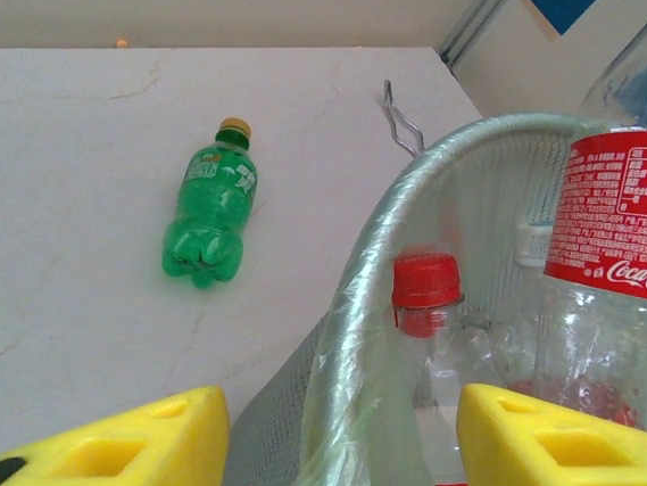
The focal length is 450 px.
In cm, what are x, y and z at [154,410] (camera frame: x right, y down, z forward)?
(-3.0, 3.0, 8.0)

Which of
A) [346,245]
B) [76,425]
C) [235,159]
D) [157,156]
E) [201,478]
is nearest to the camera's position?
[201,478]

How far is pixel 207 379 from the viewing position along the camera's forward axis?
337mm

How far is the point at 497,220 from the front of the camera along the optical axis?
0.19m

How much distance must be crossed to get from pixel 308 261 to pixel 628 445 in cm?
36.6

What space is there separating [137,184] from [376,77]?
37.2cm

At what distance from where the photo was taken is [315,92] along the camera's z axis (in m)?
0.55

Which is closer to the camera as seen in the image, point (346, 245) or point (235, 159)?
point (235, 159)

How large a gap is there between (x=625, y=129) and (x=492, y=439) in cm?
10.3

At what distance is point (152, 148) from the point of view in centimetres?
41.9

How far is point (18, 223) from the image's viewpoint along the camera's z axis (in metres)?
0.34

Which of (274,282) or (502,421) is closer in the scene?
(502,421)

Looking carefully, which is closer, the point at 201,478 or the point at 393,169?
the point at 201,478

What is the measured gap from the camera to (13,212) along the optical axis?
13.50 inches

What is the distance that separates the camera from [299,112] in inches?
20.55

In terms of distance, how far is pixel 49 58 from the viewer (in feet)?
1.39

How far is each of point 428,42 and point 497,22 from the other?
111 millimetres

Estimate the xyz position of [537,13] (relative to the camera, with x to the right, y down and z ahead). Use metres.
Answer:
(0.317, -0.340, 0.647)

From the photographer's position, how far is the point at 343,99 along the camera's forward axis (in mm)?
565

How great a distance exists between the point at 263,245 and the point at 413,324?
246 millimetres

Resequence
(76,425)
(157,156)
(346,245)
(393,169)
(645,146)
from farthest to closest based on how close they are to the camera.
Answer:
(393,169) > (346,245) > (157,156) > (76,425) > (645,146)

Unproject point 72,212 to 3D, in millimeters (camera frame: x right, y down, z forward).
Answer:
(-201, -25, 360)

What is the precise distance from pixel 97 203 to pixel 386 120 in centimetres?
36.1
